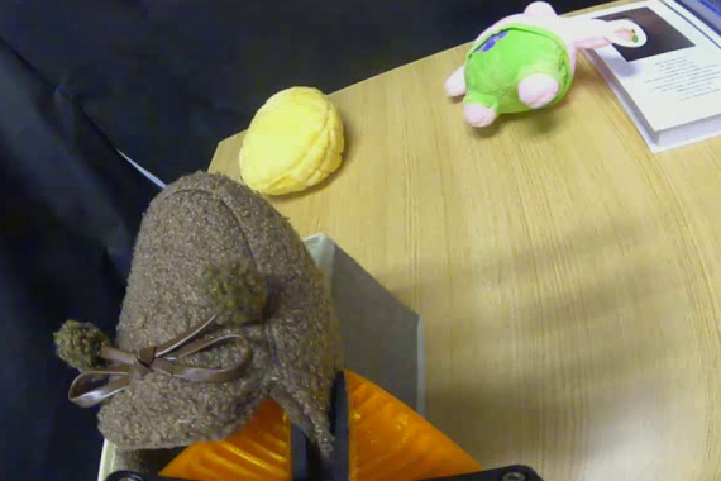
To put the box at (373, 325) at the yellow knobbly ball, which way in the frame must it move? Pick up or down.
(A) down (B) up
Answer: (B) up
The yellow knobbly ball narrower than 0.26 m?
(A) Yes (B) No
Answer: (A) Yes
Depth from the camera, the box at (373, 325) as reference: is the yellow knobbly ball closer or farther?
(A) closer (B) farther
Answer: (B) farther
